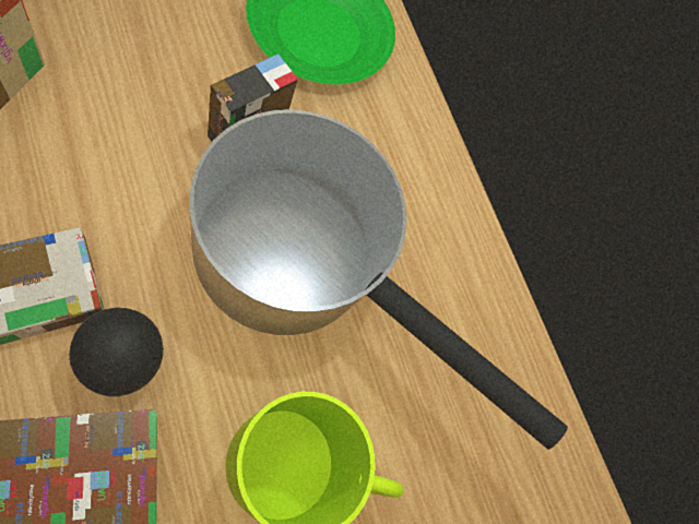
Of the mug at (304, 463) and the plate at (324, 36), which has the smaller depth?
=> the mug
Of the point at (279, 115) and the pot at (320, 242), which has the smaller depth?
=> the point at (279, 115)
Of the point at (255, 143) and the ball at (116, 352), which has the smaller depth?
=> the ball at (116, 352)
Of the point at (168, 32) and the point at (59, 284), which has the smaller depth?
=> the point at (59, 284)
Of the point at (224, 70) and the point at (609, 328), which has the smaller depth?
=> the point at (224, 70)
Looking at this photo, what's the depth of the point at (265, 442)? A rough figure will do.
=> 18 inches
